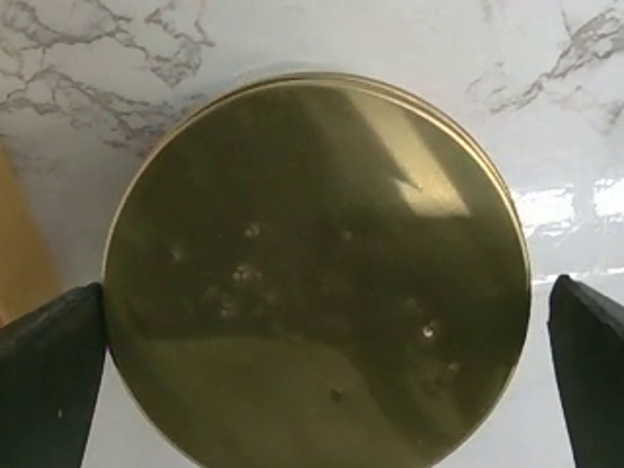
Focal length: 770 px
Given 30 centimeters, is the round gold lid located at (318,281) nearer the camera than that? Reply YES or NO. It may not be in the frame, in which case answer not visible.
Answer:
YES
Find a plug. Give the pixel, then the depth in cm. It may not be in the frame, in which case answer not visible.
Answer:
not visible
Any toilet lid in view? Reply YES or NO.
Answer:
NO
